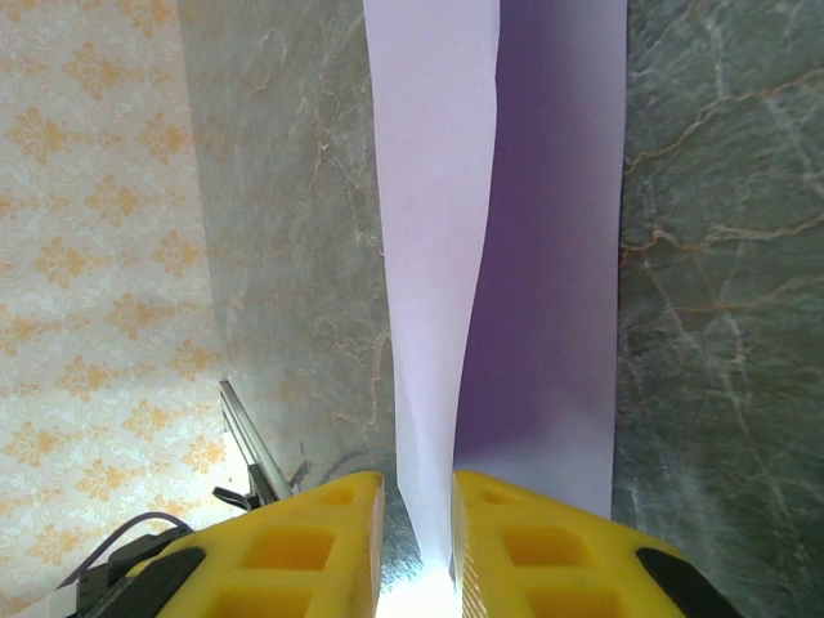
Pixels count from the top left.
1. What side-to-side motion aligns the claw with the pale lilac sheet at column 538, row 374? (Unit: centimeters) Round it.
right 3 cm
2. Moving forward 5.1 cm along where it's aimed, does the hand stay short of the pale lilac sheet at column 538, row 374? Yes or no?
no
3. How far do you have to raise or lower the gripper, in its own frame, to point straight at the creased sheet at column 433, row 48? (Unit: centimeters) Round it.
up 8 cm
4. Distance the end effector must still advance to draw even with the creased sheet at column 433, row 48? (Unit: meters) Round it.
0.09 m
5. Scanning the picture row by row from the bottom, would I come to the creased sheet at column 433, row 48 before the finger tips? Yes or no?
no
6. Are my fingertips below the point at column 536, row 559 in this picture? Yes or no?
no
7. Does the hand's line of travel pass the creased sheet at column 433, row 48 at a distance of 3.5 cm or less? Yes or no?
no
